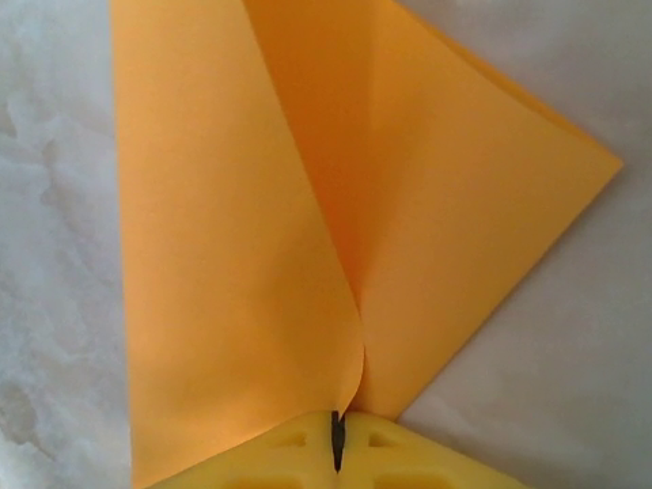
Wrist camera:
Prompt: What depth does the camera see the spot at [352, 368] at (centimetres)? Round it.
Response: The distance between the lens and the spot at [352, 368] is 9cm.

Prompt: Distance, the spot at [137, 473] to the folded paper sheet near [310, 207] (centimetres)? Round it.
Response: distance from the spot at [137, 473] to the folded paper sheet near [310, 207] is roughly 10cm

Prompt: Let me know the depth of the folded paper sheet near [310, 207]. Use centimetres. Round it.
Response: The estimated depth of the folded paper sheet near [310, 207] from the camera is 8cm.

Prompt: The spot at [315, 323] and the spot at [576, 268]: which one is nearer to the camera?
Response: Comparing how far the spot at [315, 323] and the spot at [576, 268] are from the camera, the nearer is the spot at [576, 268].

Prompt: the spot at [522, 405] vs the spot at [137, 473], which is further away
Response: Checking the spot at [522, 405] against the spot at [137, 473], the farther from the camera turns out to be the spot at [137, 473].

